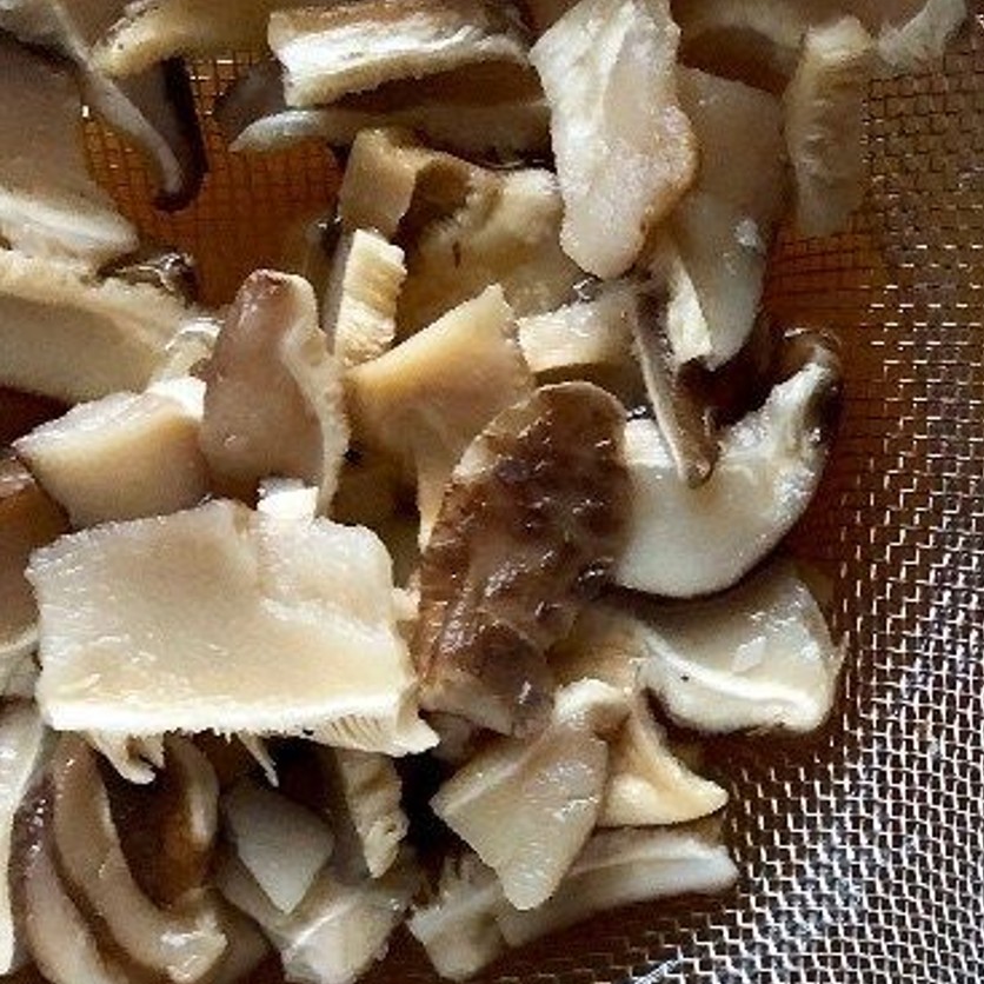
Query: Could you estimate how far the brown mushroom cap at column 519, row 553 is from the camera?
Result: 29.8 centimeters
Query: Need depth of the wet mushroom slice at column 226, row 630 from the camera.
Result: 29.5 centimeters
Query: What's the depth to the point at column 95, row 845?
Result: 30.8 centimeters
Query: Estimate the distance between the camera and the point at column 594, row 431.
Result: 30.1 centimeters
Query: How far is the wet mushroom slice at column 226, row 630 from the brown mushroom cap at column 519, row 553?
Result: 2.9 centimeters
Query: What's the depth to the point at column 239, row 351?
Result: 29.5 centimeters
